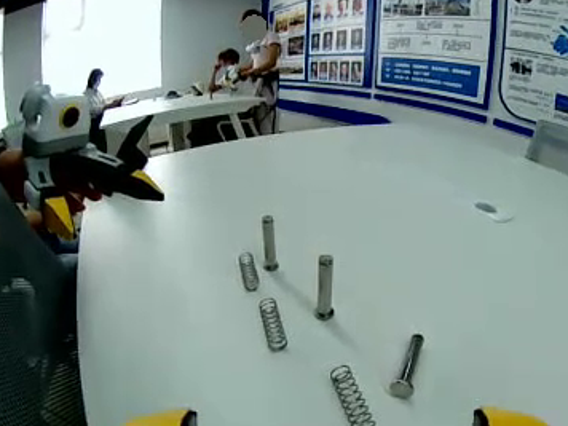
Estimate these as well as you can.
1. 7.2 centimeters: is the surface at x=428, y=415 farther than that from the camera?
yes
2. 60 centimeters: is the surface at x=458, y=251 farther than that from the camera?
no
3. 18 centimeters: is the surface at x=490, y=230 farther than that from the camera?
yes
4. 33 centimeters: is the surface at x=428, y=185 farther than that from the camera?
yes
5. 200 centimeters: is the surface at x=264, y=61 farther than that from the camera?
yes
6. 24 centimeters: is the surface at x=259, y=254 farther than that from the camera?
yes
